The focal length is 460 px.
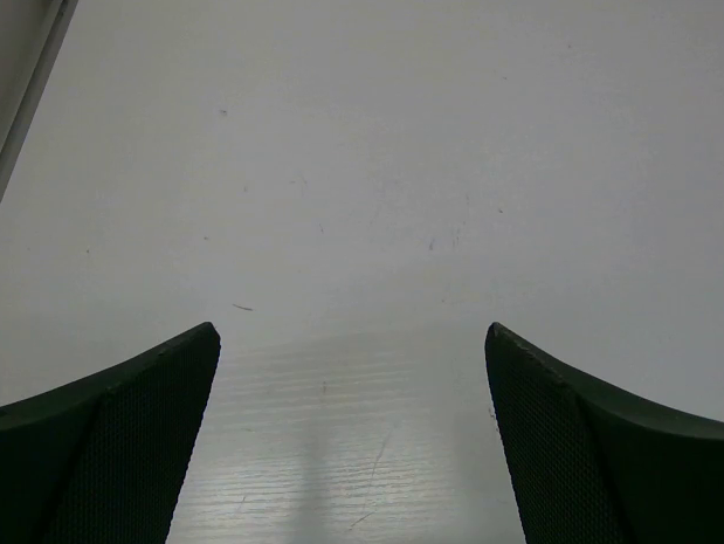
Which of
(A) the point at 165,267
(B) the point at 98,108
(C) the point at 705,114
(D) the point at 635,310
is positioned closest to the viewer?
(D) the point at 635,310

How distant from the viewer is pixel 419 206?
290mm

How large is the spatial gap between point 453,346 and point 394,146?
150 millimetres

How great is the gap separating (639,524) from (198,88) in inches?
15.58

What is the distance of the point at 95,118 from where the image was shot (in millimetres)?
362

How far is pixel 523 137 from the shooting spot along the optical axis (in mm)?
313

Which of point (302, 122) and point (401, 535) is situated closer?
point (401, 535)

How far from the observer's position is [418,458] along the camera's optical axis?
0.705ft

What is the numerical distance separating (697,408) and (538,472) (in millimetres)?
169

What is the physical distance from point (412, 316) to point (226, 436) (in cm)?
11.4

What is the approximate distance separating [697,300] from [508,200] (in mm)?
116

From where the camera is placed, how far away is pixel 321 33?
0.39 m

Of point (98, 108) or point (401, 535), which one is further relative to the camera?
point (98, 108)

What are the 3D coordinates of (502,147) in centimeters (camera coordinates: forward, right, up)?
(31.0, 9.5, 8.4)

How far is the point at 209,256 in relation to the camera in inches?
11.19

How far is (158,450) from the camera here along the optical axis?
0.11m

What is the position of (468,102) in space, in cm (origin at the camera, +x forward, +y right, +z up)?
(33.5, 7.8, 12.4)

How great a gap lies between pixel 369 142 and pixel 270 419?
0.20 metres

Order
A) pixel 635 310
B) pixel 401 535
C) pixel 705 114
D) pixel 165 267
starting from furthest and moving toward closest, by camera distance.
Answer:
pixel 705 114 > pixel 165 267 > pixel 635 310 > pixel 401 535

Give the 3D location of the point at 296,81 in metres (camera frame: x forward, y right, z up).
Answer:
(0.364, -0.052, 0.150)

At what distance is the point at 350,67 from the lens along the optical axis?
36.7 cm

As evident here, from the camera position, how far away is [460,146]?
314mm

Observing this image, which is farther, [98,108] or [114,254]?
[98,108]
